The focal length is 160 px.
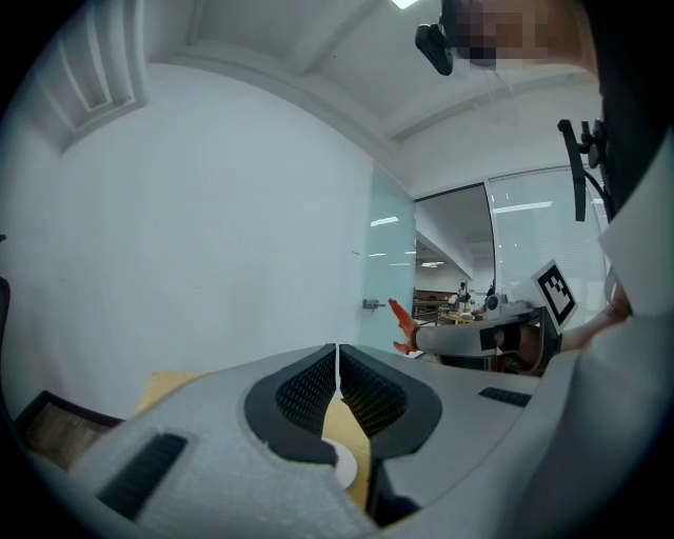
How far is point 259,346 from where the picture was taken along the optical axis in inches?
32.07

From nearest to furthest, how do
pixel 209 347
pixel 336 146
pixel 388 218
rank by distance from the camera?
pixel 209 347 → pixel 336 146 → pixel 388 218

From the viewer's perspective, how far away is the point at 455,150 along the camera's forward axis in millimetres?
1458

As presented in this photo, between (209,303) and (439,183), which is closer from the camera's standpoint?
(209,303)

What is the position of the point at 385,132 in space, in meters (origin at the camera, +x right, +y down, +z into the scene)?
(0.719, -2.014, 1.878)

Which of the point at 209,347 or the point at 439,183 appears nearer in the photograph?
the point at 209,347

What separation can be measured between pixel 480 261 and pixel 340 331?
5.867m

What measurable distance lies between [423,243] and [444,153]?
1.613m

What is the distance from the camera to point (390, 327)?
1.385 metres

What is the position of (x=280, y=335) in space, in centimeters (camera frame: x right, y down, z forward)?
(-34.6, 41.4, 89.6)

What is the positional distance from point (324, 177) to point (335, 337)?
1.215m

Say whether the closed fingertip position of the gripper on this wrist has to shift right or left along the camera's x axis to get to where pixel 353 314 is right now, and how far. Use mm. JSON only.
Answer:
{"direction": "right", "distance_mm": 120}

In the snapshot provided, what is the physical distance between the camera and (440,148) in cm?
161.5

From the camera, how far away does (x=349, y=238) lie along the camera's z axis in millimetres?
1235

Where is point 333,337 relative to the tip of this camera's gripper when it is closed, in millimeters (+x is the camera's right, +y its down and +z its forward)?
(-39, 468, 1016)

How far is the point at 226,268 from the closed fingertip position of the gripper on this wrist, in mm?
861

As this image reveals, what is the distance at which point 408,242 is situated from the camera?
1659mm

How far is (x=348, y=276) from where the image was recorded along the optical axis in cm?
122.1

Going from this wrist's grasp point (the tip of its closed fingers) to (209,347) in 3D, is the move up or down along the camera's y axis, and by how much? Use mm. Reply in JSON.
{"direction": "down", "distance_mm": 372}

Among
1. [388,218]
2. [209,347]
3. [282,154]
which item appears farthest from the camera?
[388,218]

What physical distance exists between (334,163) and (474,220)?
10.211ft

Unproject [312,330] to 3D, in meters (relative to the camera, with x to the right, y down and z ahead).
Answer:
(-0.170, 0.423, 1.024)

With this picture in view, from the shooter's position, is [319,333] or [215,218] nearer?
[215,218]

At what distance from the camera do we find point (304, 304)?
1.001 m

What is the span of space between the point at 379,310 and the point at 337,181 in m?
1.114

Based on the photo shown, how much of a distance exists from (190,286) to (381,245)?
1399 millimetres

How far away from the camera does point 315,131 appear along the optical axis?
1063 millimetres
